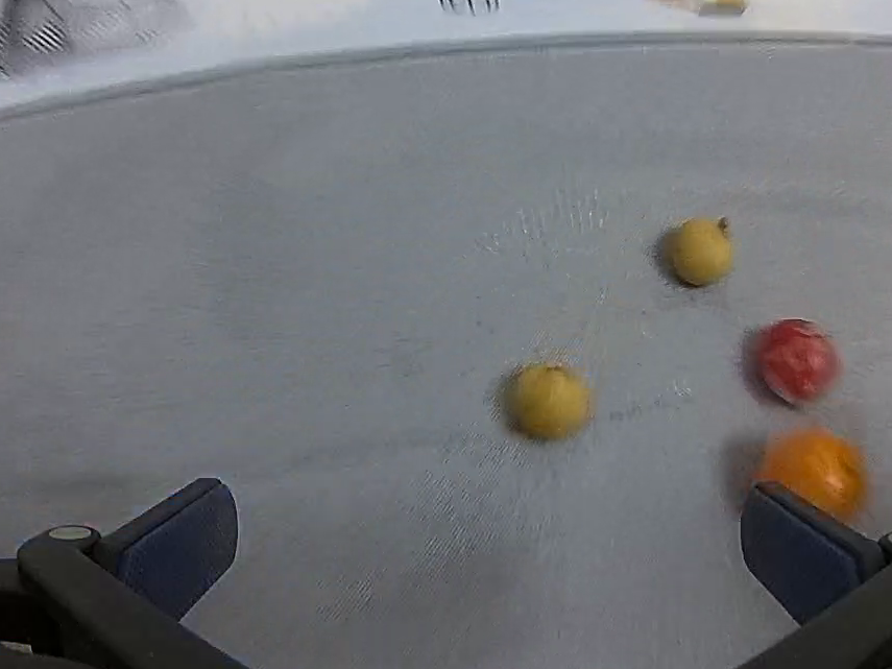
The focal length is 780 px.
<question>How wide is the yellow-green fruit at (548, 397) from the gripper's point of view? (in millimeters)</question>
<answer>28 millimeters</answer>
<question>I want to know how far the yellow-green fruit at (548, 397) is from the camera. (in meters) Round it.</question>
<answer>0.26 meters</answer>
